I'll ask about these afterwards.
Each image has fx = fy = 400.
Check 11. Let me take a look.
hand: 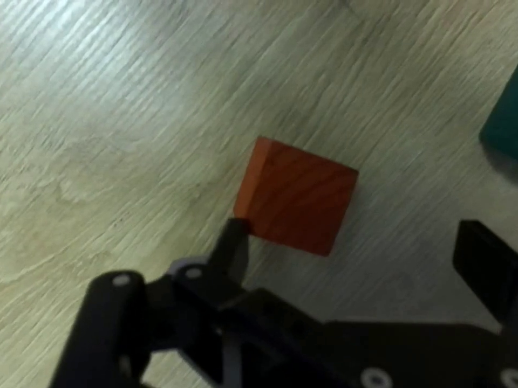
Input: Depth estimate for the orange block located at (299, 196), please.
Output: 16.1 cm
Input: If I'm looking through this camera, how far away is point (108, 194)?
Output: 18.0 cm
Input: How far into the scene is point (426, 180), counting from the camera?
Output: 20.2 cm
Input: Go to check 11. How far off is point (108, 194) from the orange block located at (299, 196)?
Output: 8.7 cm
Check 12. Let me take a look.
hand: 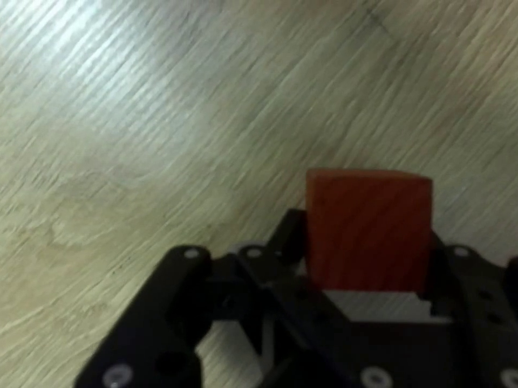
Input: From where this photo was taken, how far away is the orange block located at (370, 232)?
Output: 13.0 cm
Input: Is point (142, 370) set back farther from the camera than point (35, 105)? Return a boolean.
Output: false
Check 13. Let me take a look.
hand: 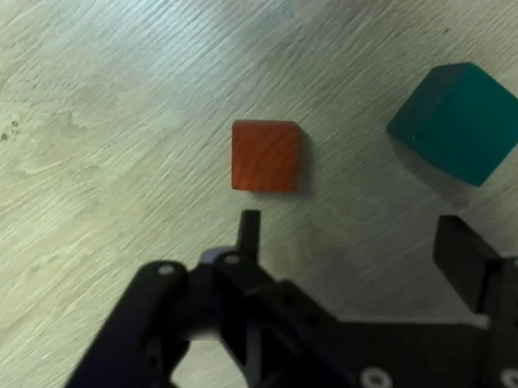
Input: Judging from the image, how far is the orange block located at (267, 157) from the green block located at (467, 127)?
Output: 11.0 cm
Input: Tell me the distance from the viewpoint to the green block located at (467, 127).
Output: 21.1 cm
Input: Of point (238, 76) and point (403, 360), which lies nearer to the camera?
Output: point (403, 360)
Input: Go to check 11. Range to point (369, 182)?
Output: 19.8 cm
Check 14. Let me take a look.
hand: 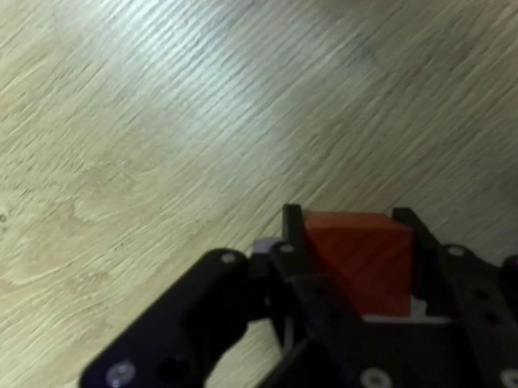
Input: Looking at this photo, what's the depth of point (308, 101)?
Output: 17.5 cm
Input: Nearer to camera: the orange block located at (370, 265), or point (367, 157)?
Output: the orange block located at (370, 265)
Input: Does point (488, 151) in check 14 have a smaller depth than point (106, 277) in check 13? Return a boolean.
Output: true
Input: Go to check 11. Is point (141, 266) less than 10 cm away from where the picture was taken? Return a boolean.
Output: false
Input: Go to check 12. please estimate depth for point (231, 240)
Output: 16.3 cm
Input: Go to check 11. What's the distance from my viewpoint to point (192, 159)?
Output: 18.2 cm
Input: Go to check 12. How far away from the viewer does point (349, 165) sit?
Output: 16.5 cm
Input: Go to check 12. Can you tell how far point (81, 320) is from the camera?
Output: 15.9 cm
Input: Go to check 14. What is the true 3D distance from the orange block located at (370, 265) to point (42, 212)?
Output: 15.2 cm
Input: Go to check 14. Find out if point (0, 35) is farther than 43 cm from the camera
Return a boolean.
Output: false
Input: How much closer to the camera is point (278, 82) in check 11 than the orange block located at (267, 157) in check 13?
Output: 4.4 cm
